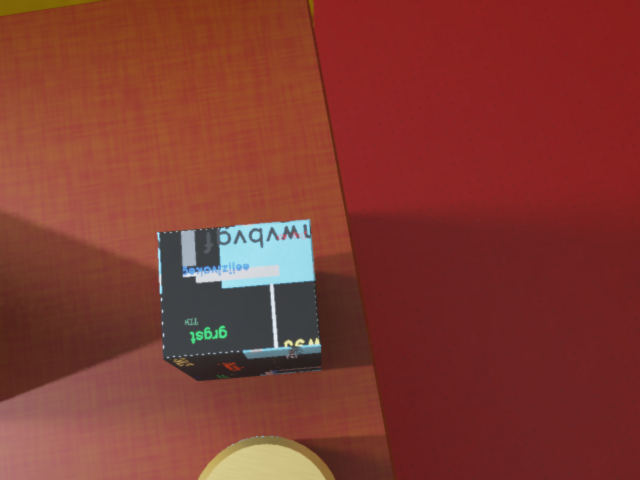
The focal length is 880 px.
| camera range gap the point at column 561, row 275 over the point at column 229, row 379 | 31.9 in |
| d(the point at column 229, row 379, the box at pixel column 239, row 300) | 5.0 in |
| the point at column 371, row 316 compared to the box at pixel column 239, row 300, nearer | the box at pixel column 239, row 300 |
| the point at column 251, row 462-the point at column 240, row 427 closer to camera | the point at column 251, row 462 |
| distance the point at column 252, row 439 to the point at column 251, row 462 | 0.4 in |
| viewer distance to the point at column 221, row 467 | 16.6 in |
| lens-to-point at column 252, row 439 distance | 16.8 in |
